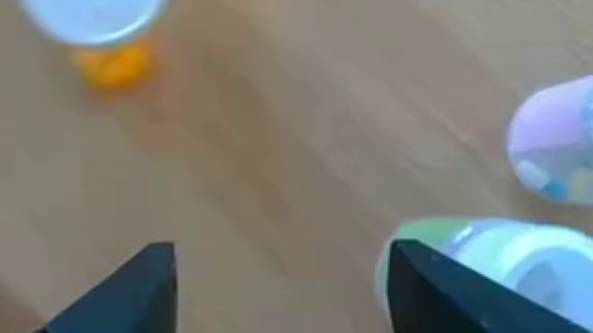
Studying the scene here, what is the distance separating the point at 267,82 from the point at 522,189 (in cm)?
8.0

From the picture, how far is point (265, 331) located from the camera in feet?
0.606

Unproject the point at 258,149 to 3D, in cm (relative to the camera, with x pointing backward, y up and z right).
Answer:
(-18.7, 0.5, -1.1)

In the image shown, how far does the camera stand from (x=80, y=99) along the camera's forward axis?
0.583ft

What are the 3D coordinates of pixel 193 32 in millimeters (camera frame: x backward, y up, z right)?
(-185, 37, -29)

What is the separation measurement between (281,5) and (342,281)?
79 mm

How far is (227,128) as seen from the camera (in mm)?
186

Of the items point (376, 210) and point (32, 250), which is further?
point (376, 210)

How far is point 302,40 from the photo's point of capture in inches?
7.53

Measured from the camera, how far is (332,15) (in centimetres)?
19.3

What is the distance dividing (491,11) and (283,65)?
6.4 cm

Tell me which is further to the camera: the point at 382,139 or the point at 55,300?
the point at 382,139

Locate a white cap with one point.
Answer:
(547, 277)

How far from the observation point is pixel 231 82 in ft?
0.612

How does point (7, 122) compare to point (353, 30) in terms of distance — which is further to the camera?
point (353, 30)

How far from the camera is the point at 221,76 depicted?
0.610 ft

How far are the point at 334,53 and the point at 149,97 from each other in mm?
53

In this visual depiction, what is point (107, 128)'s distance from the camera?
0.587 ft
